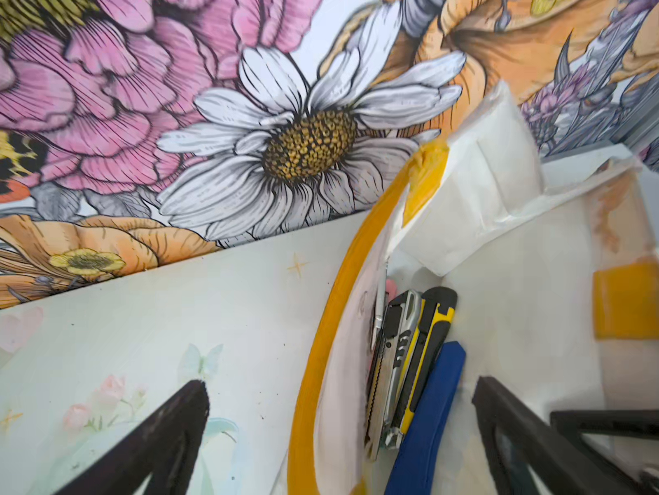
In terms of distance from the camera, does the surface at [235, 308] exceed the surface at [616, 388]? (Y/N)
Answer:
Y
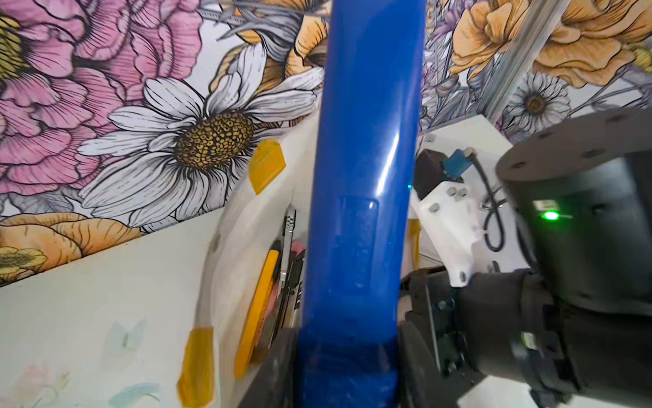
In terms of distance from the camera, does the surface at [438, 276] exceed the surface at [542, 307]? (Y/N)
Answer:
Y
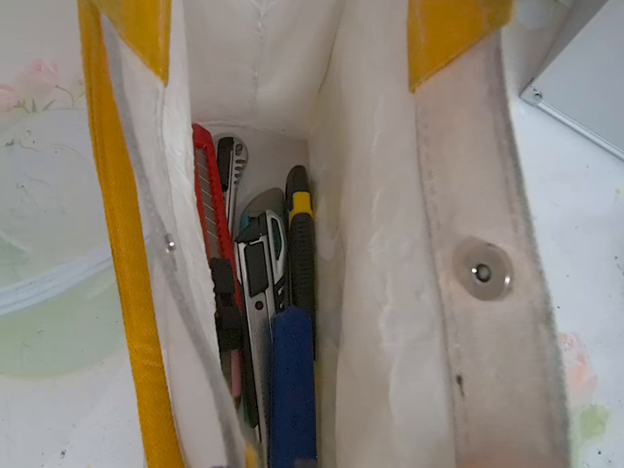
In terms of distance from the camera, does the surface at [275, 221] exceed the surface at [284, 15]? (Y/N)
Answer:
Y
